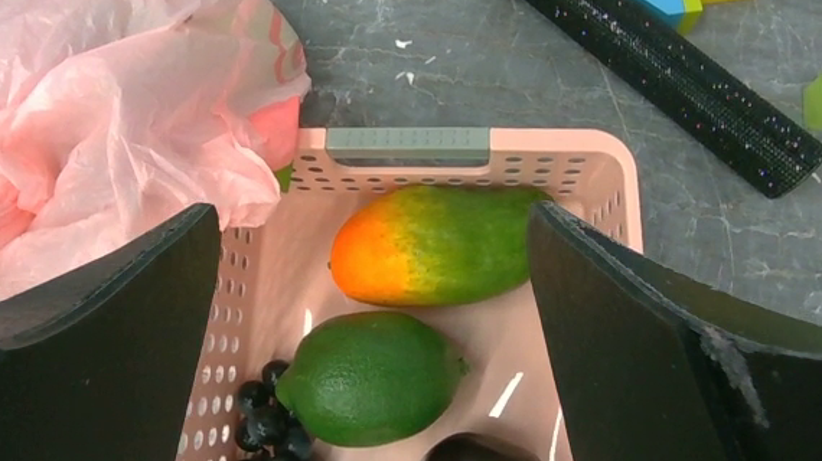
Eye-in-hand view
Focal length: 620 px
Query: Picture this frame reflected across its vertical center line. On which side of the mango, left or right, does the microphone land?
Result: left
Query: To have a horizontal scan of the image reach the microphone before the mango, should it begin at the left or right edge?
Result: right
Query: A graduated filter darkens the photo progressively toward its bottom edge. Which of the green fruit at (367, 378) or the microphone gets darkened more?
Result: the green fruit
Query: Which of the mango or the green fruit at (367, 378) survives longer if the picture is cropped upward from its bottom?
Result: the mango
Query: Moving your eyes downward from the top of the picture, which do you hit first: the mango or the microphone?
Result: the microphone
